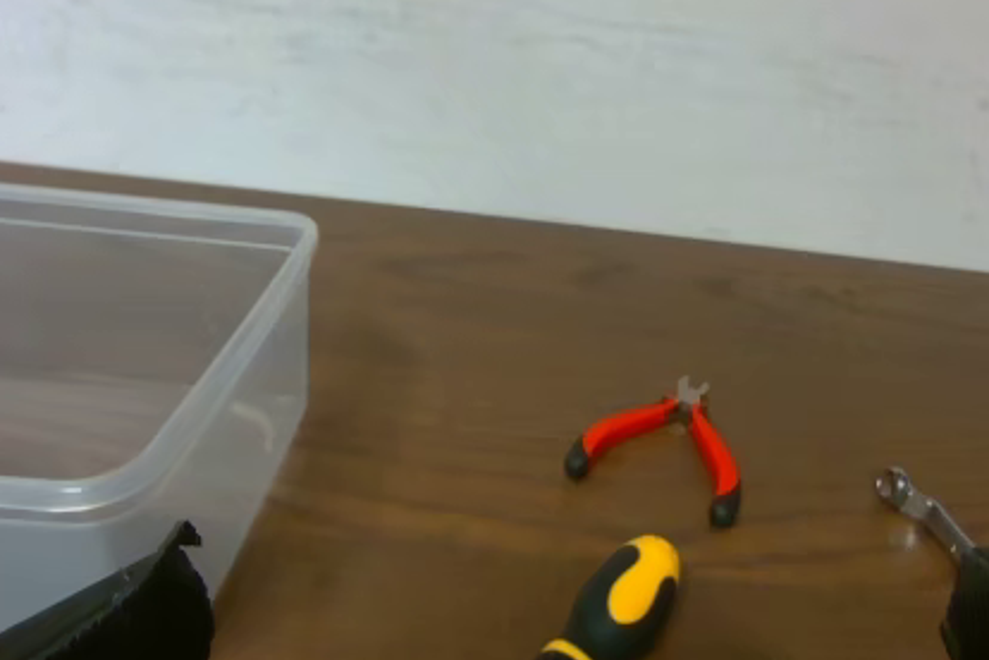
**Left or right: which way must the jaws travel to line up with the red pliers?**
That's right.

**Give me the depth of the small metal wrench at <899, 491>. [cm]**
It's 37.3 cm away.

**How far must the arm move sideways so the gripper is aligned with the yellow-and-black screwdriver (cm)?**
That's 1.7 cm to the right.

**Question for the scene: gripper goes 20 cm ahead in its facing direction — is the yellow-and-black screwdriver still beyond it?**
nope

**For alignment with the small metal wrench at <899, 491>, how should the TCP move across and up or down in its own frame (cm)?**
The gripper should go 15.7 cm to the right and 15.5 cm down.

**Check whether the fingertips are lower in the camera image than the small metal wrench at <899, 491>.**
Yep.

